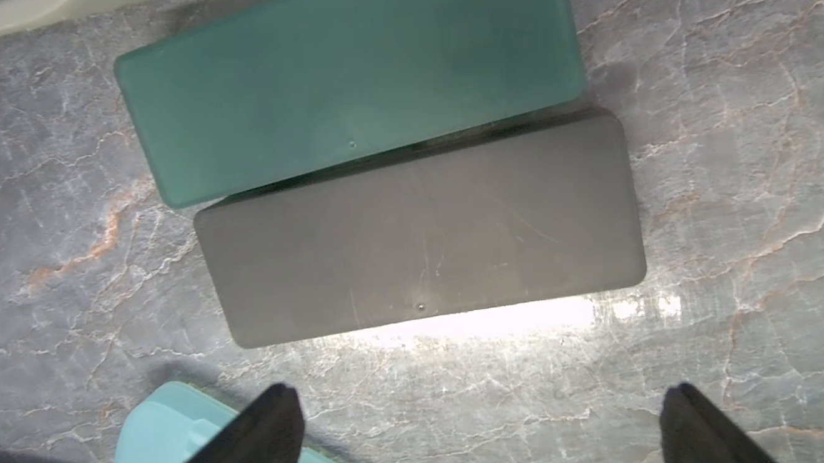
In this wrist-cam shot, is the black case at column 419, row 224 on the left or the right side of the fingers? left
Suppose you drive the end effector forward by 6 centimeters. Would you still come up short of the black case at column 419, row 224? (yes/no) yes
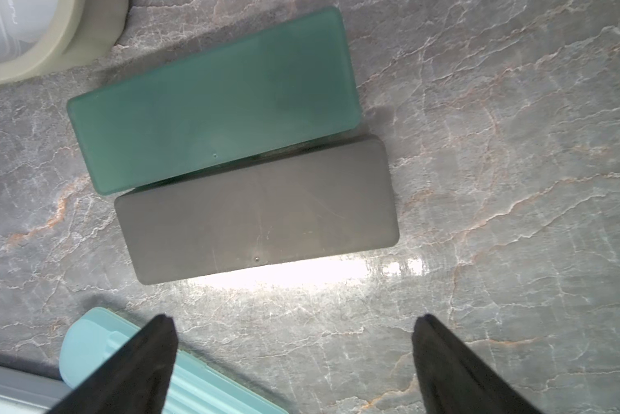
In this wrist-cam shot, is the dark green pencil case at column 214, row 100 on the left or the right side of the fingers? left
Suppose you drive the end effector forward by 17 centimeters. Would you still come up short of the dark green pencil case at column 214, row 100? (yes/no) no
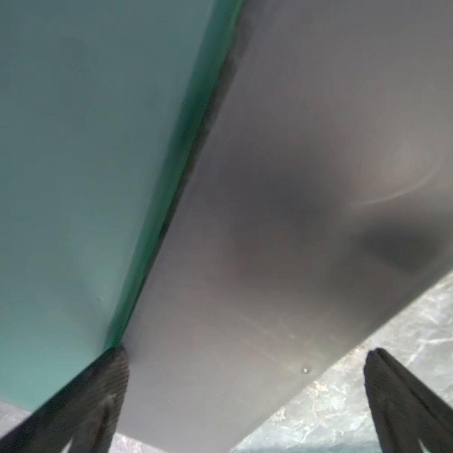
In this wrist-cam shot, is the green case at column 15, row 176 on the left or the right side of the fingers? left
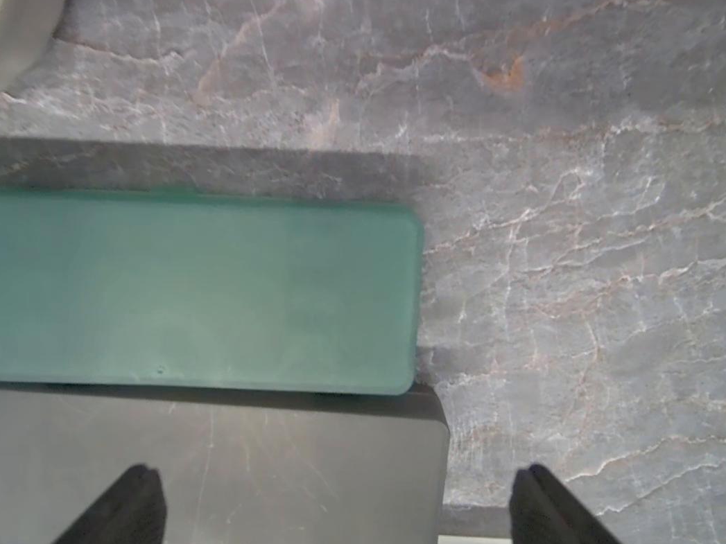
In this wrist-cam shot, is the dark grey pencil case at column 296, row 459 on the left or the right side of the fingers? left
